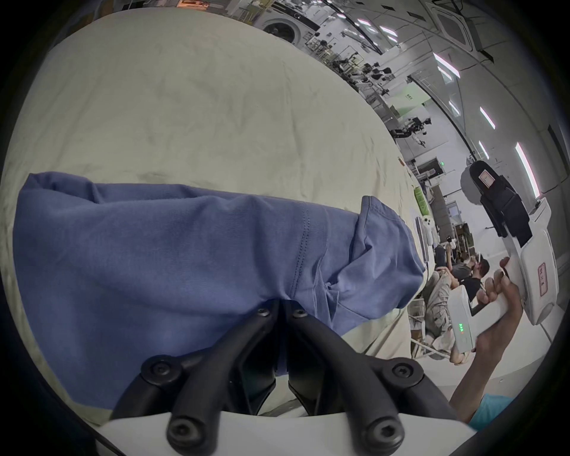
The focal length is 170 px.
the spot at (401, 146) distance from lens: 368.3cm
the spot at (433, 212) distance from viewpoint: 248.9cm
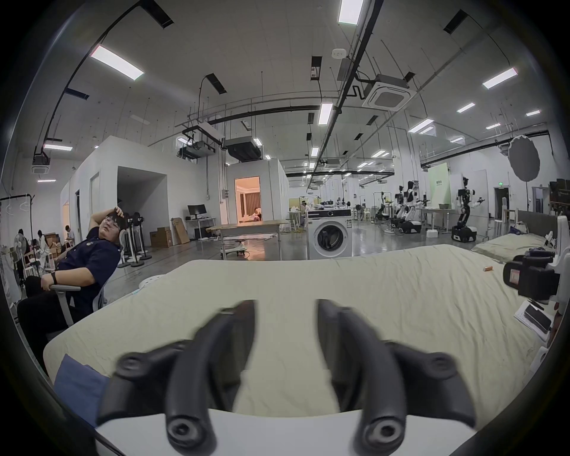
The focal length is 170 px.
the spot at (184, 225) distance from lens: 515.8cm
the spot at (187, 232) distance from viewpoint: 530.3cm
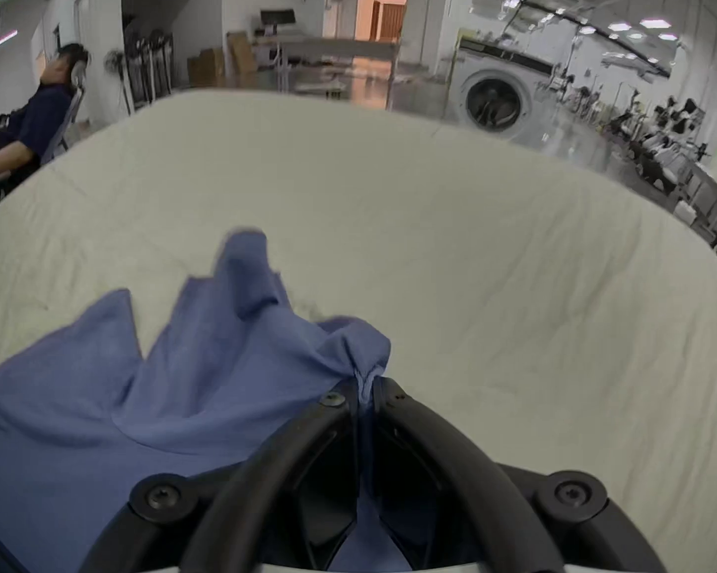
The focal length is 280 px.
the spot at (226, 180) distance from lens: 34.2cm
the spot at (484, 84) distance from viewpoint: 128.2cm
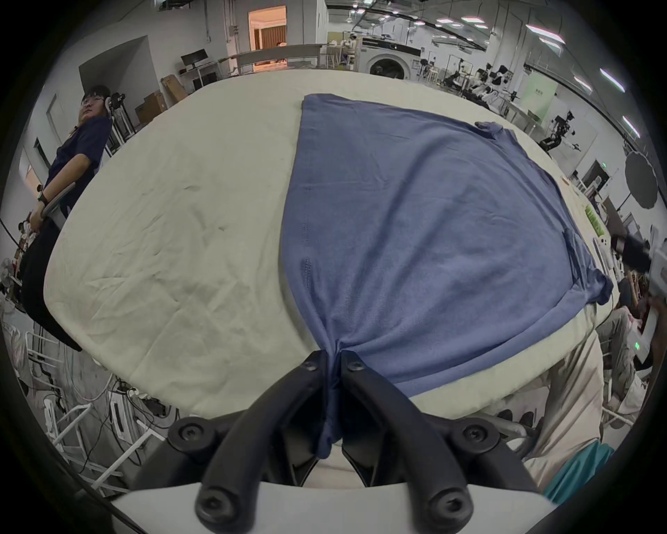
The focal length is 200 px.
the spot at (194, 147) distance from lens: 21.7cm
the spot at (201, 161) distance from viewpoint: 20.5cm
